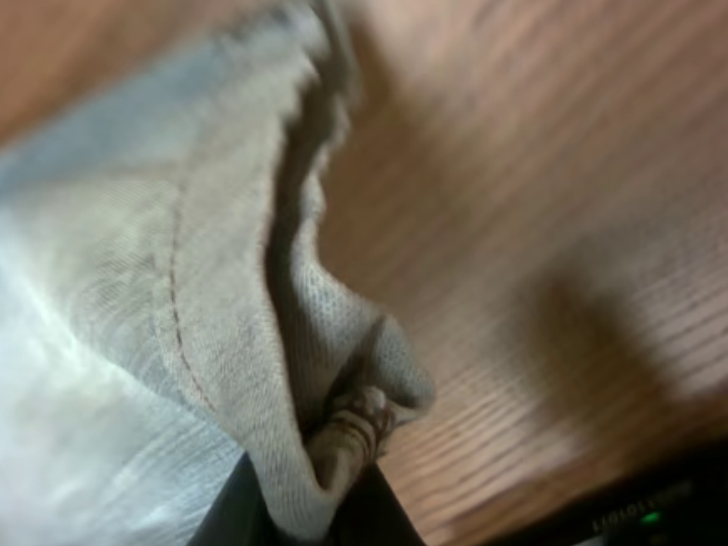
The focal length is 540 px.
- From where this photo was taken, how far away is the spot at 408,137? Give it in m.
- 0.233 meters
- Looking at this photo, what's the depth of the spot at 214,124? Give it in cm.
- 23.7 centimeters
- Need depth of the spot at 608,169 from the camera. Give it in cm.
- 22.4 centimeters
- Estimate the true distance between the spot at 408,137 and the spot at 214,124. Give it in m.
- 0.086 meters
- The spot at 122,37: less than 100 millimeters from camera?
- no
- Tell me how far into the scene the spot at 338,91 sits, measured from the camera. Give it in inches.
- 9.1 inches
